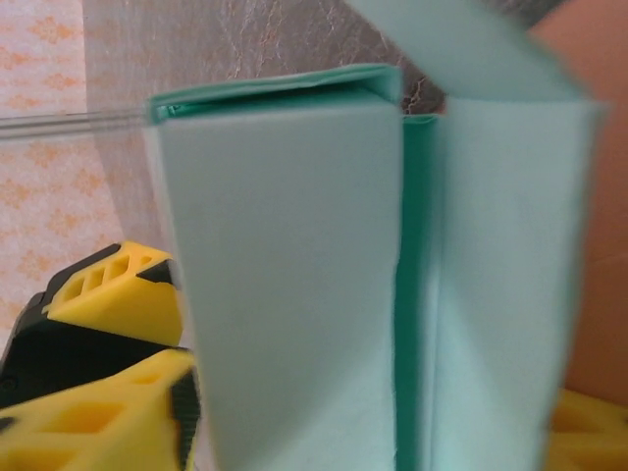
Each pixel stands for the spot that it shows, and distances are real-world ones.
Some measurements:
Point (x=453, y=440) and point (x=295, y=319) sit about 4.6cm from each other.
From the viewpoint of this photo, point (x=6, y=130) is 71.2cm away.
Of point (x=157, y=81) and point (x=295, y=319), the shallower in depth is point (x=295, y=319).
